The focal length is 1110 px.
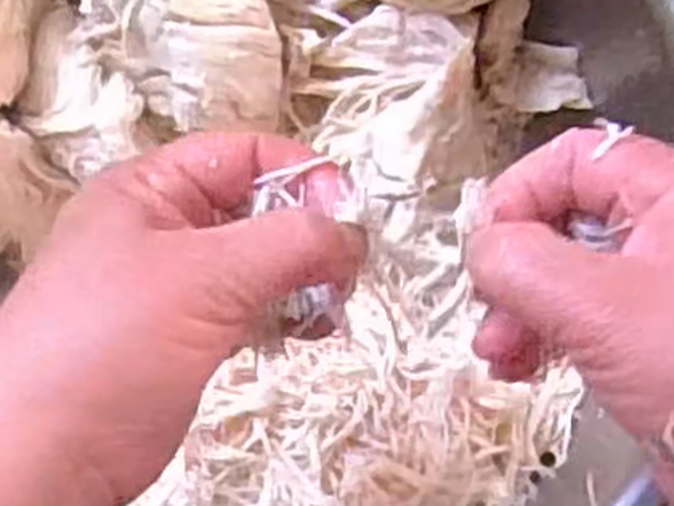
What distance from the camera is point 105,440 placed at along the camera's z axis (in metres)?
0.27

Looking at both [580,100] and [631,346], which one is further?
[580,100]

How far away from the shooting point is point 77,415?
0.847 feet

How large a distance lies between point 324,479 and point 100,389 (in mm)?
164

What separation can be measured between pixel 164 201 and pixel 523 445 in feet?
0.68

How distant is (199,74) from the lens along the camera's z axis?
0.41 metres

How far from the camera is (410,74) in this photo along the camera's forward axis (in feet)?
1.43

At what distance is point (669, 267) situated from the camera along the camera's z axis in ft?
0.85

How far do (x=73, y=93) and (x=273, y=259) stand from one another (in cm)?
18.9

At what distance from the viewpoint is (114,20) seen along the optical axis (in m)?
0.42

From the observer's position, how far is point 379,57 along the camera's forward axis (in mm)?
438

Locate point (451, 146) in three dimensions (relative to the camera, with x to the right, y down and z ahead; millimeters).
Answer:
(43, -39, 423)

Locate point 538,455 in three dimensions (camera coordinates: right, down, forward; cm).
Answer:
(8.1, 8.1, 43.8)

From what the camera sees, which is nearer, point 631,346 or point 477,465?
point 631,346

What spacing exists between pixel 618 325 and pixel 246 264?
0.295 feet

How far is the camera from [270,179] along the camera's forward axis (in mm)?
306

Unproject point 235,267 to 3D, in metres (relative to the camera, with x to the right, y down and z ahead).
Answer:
(-0.025, 0.004, 0.271)

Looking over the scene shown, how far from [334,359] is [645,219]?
16.5 cm

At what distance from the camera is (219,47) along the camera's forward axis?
0.41 m

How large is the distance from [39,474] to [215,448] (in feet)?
0.47
